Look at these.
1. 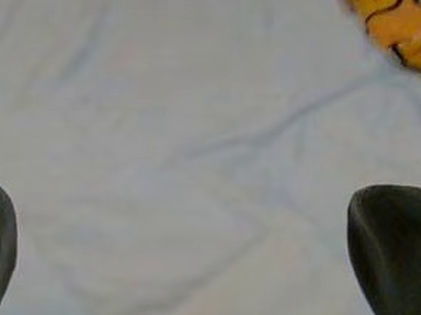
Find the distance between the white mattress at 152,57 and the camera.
0.531 m
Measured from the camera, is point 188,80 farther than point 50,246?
Yes
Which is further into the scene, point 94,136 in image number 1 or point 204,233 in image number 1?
Point 94,136 in image number 1
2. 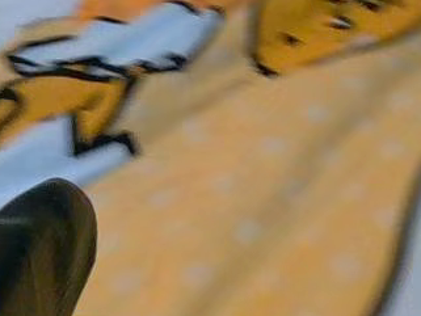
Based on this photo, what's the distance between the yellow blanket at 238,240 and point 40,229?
0.134 m
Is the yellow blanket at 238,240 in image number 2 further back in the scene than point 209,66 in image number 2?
No
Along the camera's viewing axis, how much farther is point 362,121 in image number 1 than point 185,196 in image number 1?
0.084 m
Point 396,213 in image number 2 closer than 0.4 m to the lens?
Yes
